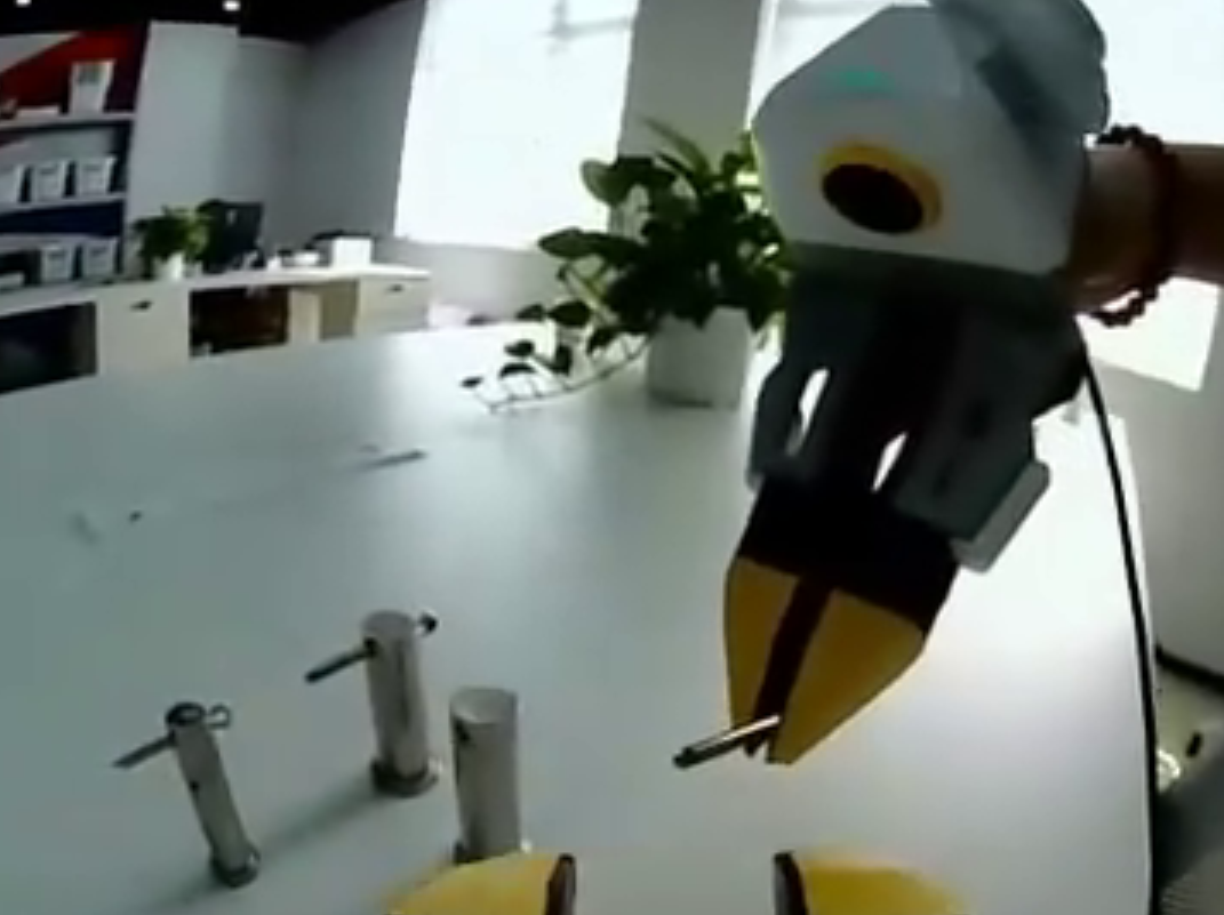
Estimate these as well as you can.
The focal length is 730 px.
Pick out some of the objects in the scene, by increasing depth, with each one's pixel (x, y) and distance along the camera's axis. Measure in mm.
1. metal cylinder: [234, 858]; 180 mm
2. metal cylinder: [481, 721]; 186 mm
3. metal cylinder: [392, 639]; 217 mm
4. green potted plant: [687, 272]; 793 mm
5. green potted plant: [176, 238]; 2510 mm
6. white storage bin: [90, 176]; 3232 mm

